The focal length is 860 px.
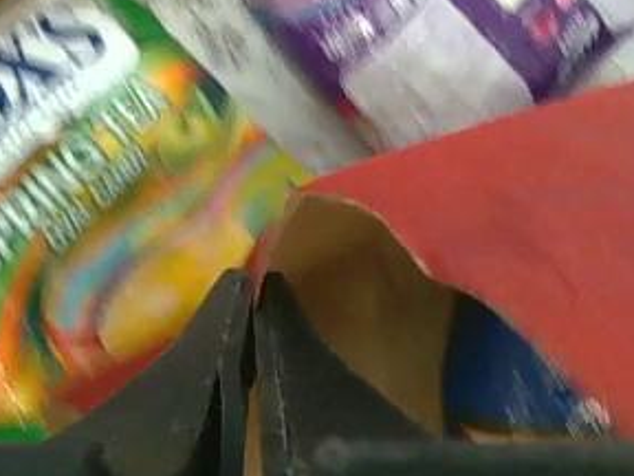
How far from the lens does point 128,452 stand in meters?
0.077

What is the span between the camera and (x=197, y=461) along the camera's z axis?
7.4cm

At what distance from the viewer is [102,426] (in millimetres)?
85

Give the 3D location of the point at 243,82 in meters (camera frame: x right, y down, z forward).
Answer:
(-0.025, -0.052, 0.286)

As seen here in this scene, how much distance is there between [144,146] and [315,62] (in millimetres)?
79

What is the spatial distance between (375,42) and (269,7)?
0.131ft

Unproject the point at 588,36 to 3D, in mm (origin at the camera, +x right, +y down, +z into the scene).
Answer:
(107, -80, 339)

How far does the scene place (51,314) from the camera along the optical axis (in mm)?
210

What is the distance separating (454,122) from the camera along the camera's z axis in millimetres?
288

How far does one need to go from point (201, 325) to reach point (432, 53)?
190 mm

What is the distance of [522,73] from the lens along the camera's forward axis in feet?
1.019

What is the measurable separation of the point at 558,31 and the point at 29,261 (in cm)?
21.8

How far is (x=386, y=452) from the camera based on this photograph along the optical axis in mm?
35

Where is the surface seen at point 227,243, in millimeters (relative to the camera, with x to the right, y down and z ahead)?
(-24, 1, 233)

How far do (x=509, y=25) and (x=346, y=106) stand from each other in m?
0.074

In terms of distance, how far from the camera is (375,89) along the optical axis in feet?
0.914

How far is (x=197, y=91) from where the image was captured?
9.63 inches
